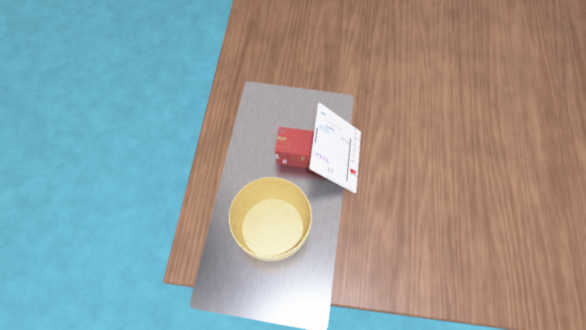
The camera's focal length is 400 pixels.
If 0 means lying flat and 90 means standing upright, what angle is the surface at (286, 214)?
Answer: Approximately 0 degrees
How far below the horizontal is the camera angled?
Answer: Approximately 66 degrees
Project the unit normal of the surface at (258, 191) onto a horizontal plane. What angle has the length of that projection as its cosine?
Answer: Approximately 9 degrees
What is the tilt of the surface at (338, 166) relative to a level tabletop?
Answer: Approximately 45 degrees
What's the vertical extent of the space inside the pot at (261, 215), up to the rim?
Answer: Approximately 73 mm
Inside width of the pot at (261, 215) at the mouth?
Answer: Approximately 125 mm
